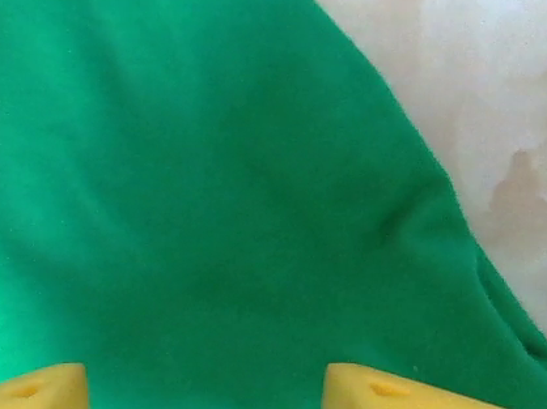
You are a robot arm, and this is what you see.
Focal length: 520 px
Suppose two copies of the green cloth at pixel (85, 136) slid sideways at the same speed in opposite directions. Which way, right or left, is the one that exits the photo last going?
A) left
B) right
Answer:
B
Turned upside down by a half turn, would the image show the green cloth at pixel (85, 136) in its left half?
A) no
B) yes
Answer:
A
